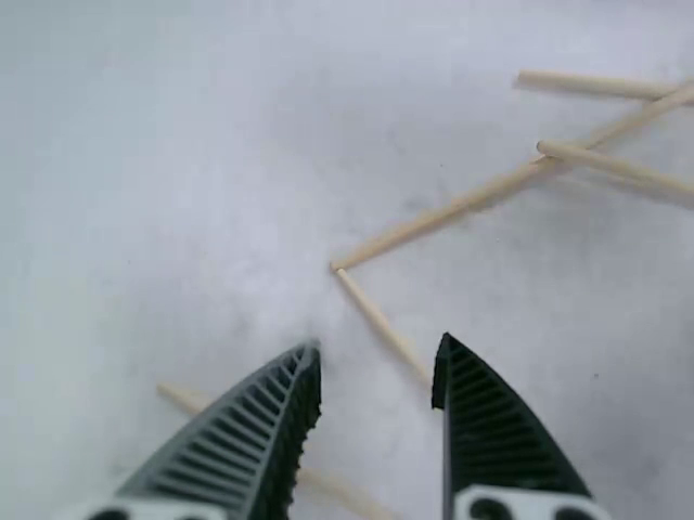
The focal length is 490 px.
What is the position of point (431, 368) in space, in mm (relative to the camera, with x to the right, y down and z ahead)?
(30, 39, 175)

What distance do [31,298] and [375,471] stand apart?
0.581ft

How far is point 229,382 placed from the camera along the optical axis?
0.190m

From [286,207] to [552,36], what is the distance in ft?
0.456

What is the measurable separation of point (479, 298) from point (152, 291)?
0.453 feet

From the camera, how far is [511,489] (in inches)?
3.02

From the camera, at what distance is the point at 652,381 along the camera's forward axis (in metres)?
0.157

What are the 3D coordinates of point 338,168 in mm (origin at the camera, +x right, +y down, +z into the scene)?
(-4, -41, 215)

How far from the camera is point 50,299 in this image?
0.226 m

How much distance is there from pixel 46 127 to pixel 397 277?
220 mm

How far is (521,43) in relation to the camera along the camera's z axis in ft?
0.716

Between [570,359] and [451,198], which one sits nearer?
[570,359]

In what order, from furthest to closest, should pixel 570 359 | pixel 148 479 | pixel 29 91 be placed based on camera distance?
1. pixel 29 91
2. pixel 570 359
3. pixel 148 479

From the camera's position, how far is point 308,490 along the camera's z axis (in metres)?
0.170

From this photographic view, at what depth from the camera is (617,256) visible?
17.4cm

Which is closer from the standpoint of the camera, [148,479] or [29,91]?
[148,479]

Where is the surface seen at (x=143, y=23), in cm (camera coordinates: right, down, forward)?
(-12.1, -14.1, 29.2)

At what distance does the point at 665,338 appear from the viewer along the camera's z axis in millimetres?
161

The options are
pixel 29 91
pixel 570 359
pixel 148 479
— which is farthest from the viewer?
pixel 29 91

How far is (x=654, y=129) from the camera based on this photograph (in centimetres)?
18.9

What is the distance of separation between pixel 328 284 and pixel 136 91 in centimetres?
16.3

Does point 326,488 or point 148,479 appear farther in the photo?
point 326,488

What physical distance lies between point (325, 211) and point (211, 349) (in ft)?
0.241
